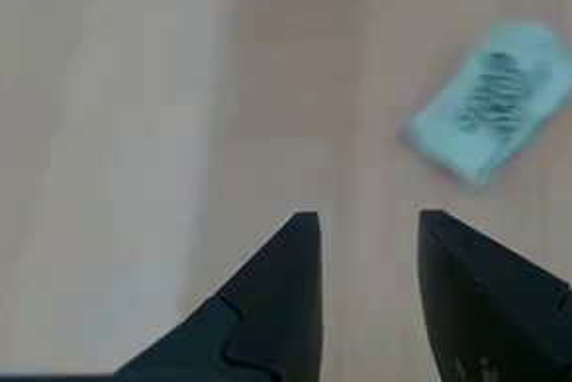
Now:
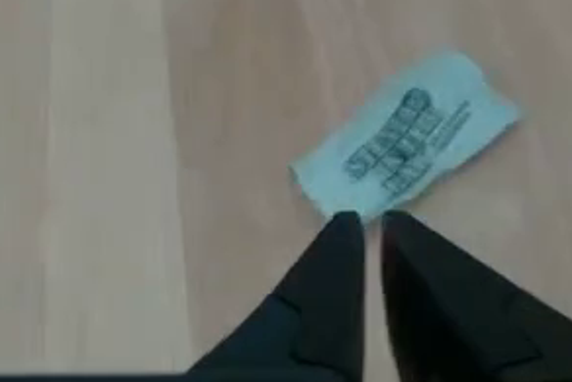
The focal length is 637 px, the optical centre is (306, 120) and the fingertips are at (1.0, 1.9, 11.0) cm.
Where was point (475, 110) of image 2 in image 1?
[555, 69]
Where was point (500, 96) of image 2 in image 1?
out of view
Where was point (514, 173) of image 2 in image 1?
out of view
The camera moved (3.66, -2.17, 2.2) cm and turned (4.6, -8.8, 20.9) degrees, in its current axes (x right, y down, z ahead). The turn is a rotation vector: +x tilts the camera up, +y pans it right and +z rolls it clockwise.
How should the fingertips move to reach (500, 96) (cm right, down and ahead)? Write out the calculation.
In image 1: out of view, so can't triangulate
Depth ≈ 17.5 cm
Right of the camera = (x - centre x) · depth / focal length = (500 - 306) · 17.5 / 637 = 5.3 cm
Down from the camera = (y - centre y) · depth / focal length = (96 - 120) · 17.5 / 637 = -0.7 cm
From the fingertips = (right, down, depth) - fingertips = (5.3, -0.7, 17.5) - (1.0, 1.9, 11.0) = (4.3, -2.6, 6.5) cm
Between the fingers? no
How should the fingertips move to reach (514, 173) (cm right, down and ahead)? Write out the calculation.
In image 1: out of view, so can't triangulate
Depth ≈ 16.6 cm
Right of the camera = (x - centre x) · depth / focal length = (514 - 306) · 16.6 / 637 = 5.4 cm
Down from the camera = (y - centre y) · depth / focal length = (173 - 120) · 16.6 / 637 = 1.4 cm
From the fingertips = (right, down, depth) - fingertips = (5.4, 1.4, 16.6) - (1.0, 1.9, 11.0) = (4.4, -0.5, 5.6) cm
Between the fingers? no
